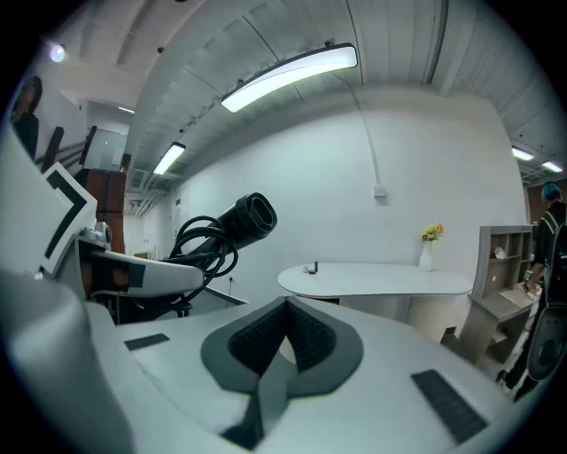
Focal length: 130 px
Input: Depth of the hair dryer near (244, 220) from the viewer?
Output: about 17 cm
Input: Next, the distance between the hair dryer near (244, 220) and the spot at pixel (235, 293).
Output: about 182 cm
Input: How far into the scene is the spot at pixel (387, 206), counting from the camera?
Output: about 86 cm
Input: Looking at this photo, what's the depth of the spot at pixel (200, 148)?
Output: about 211 cm
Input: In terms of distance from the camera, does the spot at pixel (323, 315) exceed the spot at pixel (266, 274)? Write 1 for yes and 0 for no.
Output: 0
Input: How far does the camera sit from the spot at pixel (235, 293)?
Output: about 162 cm
